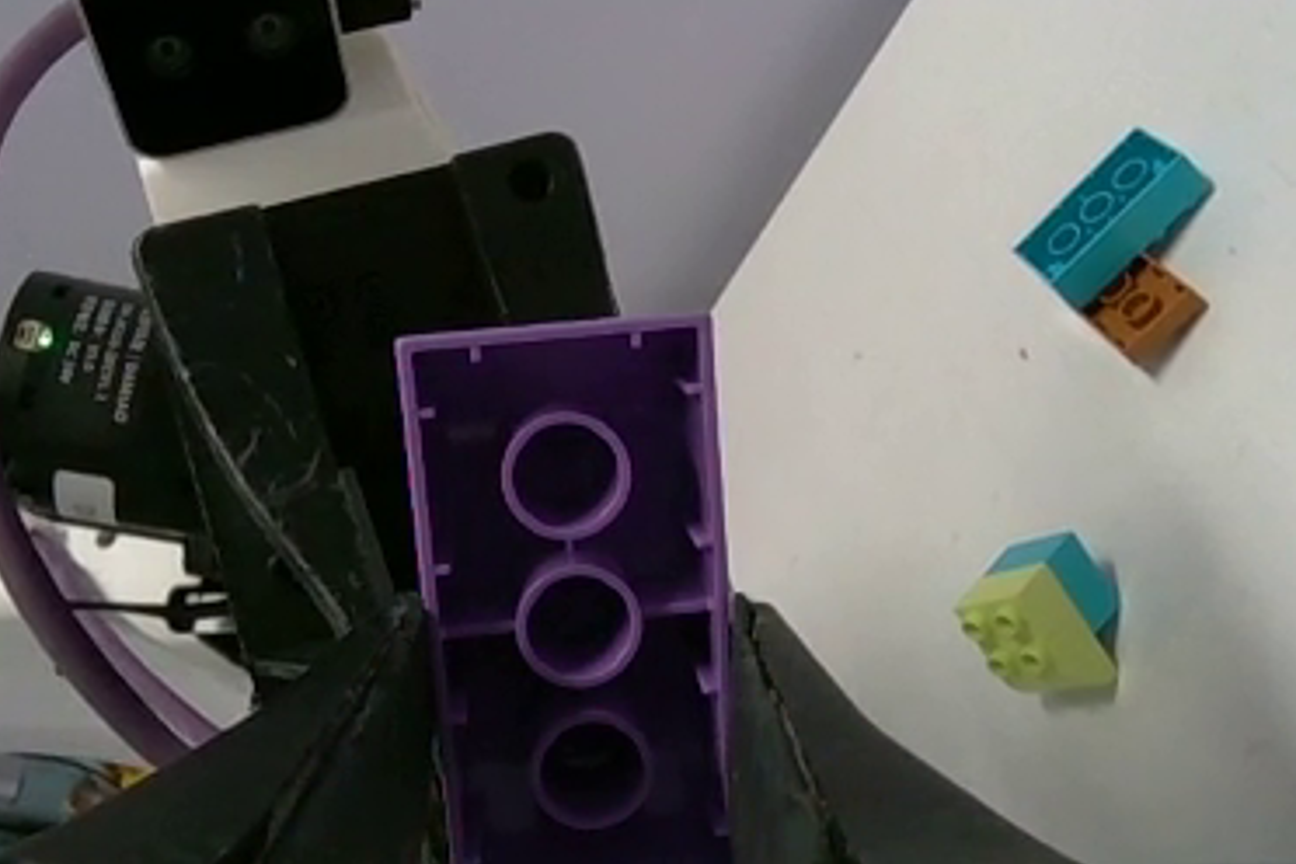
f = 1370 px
If the robot was trying to centre the yellow lego located at column 1019, row 618, did its aim overshoot to the right?
Answer: no
If both were the same real size, which would look smaller in the photo: the yellow lego located at column 1019, row 618 or the purple plastic brick located at column 562, row 454?
Answer: the yellow lego
If the robot visits the yellow lego located at column 1019, row 618 first and then the purple plastic brick located at column 562, row 454, which way does it travel between them, left or right?
Answer: left
